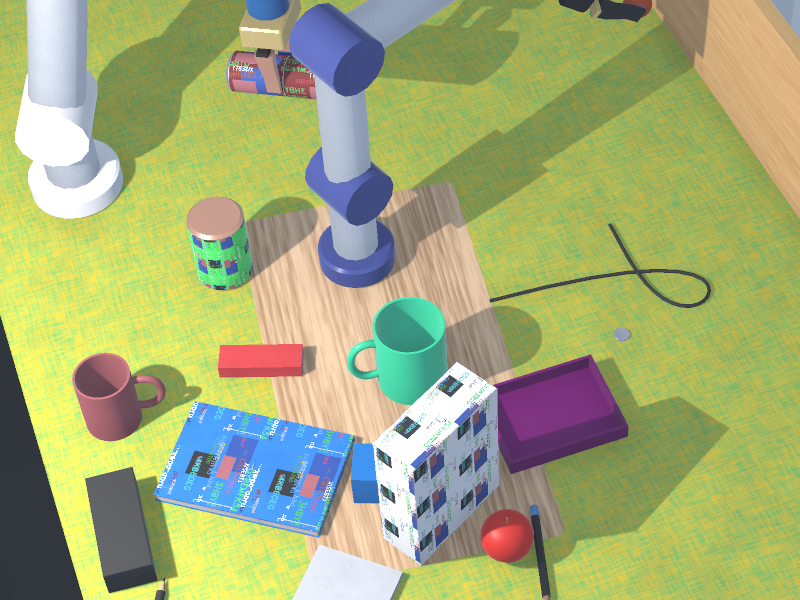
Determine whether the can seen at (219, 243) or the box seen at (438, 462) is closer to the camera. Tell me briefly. Closer: the box
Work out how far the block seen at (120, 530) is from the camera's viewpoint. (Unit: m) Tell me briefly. 2.09 m or so.
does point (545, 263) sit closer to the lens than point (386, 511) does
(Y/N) N
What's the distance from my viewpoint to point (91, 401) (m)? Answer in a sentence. It's 2.15 m away.
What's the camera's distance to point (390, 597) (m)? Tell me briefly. Looks like 2.05 m.
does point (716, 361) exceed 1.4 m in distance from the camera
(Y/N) Y
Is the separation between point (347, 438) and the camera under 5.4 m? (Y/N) Y
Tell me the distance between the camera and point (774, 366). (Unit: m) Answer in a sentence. It's roughly 2.23 m from the lens.
